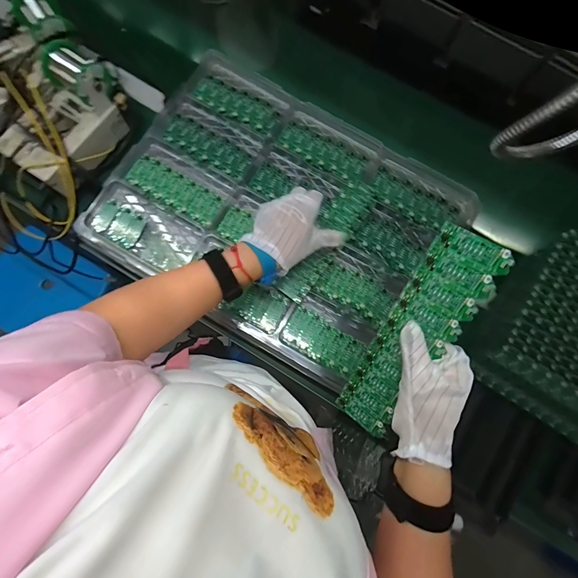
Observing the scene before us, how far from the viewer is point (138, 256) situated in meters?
0.526

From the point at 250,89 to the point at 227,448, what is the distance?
24.01 inches

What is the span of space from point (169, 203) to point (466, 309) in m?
0.465

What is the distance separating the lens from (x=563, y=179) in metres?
0.669

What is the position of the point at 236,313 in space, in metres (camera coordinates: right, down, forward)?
(-0.084, 0.039, 0.512)

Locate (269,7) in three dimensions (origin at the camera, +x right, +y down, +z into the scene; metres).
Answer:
(-0.051, -0.744, 0.846)

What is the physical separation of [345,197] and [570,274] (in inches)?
14.24

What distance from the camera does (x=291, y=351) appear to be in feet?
1.632

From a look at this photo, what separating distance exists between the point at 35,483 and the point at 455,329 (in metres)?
0.296

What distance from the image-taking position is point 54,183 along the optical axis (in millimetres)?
557

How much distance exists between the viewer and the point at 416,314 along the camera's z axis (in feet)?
0.968

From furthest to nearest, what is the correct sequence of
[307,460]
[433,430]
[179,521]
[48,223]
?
1. [48,223]
2. [433,430]
3. [307,460]
4. [179,521]

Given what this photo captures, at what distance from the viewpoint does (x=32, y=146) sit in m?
0.529

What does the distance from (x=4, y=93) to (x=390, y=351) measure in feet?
2.417

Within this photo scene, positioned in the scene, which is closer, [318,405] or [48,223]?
[48,223]

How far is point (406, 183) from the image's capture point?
0.561 meters

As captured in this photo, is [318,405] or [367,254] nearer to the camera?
[367,254]

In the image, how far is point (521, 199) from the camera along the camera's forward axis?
679mm

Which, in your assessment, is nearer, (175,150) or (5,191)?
(175,150)

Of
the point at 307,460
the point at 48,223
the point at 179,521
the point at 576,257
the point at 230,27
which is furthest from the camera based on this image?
the point at 230,27

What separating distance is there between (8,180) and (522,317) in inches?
36.42

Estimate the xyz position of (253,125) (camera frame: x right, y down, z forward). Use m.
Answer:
(-0.063, -0.291, 0.568)

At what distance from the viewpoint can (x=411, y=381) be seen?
0.929 ft
